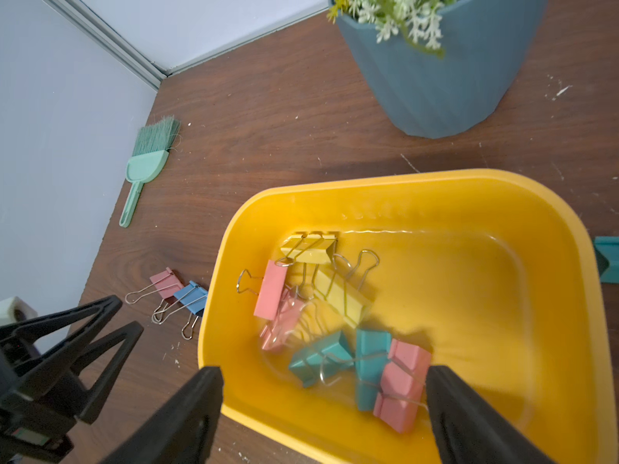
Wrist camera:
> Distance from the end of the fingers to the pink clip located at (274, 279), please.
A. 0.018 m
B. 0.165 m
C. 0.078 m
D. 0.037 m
B
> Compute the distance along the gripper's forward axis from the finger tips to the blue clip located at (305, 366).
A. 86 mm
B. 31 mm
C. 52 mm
A
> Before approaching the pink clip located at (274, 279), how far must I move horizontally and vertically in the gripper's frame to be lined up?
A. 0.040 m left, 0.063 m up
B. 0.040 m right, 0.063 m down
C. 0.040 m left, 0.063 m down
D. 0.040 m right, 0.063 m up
C
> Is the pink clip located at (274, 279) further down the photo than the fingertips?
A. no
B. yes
A
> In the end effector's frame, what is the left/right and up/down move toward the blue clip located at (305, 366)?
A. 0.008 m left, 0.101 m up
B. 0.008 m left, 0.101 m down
B
